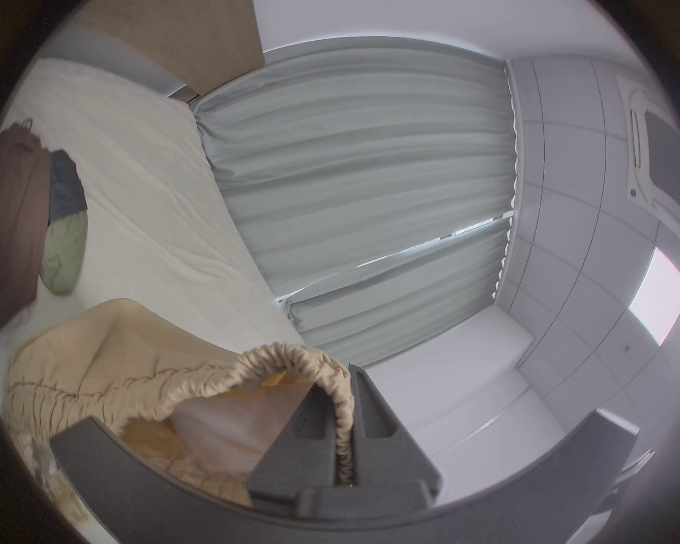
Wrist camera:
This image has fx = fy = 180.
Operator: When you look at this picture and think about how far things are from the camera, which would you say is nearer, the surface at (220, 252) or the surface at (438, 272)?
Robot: surface at (220, 252)
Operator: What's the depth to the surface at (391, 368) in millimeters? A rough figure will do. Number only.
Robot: 1987
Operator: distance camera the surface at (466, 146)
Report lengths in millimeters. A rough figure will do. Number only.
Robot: 1072
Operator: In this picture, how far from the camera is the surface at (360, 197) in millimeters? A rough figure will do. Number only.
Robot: 1141
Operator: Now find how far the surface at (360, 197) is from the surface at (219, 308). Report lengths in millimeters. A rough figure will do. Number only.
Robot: 1006
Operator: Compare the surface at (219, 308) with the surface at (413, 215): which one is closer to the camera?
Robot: surface at (219, 308)
